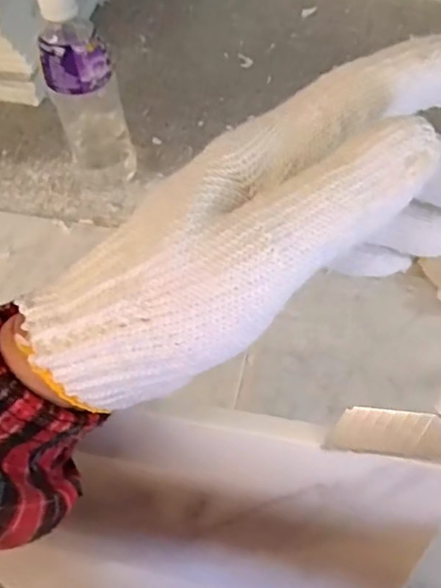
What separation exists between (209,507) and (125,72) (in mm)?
657

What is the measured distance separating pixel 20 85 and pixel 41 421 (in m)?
0.653

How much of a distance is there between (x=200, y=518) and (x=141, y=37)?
0.695 metres

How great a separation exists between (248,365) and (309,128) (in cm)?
37.4

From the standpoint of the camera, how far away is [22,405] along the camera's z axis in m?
0.185

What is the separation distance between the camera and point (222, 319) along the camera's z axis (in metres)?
0.160

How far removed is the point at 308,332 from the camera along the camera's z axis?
54.4 centimetres

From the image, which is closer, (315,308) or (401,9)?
(315,308)

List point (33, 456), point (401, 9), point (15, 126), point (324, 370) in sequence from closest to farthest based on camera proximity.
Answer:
point (33, 456), point (324, 370), point (15, 126), point (401, 9)

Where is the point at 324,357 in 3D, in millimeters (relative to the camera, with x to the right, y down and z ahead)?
(97, 59, 527)

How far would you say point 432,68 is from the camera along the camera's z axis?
17.9cm

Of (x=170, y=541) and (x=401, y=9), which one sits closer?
(x=170, y=541)

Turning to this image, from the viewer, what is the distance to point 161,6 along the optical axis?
857 mm

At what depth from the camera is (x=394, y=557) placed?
0.281 meters

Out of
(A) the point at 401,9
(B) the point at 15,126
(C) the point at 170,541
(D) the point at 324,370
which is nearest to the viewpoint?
(C) the point at 170,541

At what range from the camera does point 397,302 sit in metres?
0.552

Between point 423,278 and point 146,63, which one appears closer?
point 423,278

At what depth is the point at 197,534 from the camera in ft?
1.046

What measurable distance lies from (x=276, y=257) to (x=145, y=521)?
22.8cm

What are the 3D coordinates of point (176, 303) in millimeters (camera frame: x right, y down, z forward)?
(-12, 3, 161)

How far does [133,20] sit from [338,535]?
0.759 meters

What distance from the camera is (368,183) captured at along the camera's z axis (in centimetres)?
15.9

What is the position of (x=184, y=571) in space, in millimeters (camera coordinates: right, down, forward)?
(-22, 178, 368)
